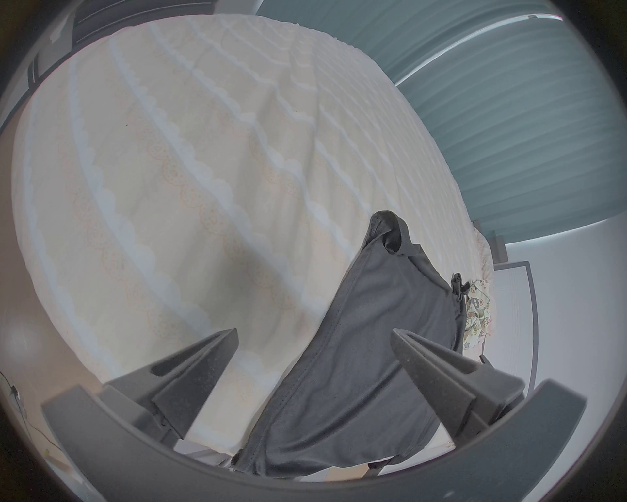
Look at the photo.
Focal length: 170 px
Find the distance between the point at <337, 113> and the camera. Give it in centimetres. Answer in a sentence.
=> The depth is 24.2cm.
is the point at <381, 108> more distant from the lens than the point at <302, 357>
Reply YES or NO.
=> YES
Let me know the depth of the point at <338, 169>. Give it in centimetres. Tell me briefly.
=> Maybe 21.0cm.
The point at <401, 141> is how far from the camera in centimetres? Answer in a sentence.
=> I'd estimate 39.4cm.
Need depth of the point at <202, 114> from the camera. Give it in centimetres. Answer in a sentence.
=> The point at <202, 114> sits about 12.0cm away.
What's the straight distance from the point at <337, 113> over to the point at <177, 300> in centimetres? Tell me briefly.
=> approx 33.8cm
